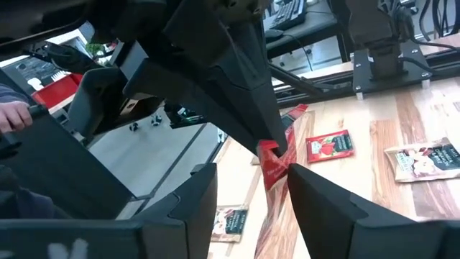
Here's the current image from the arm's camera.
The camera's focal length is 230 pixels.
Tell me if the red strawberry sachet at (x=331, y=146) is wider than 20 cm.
no

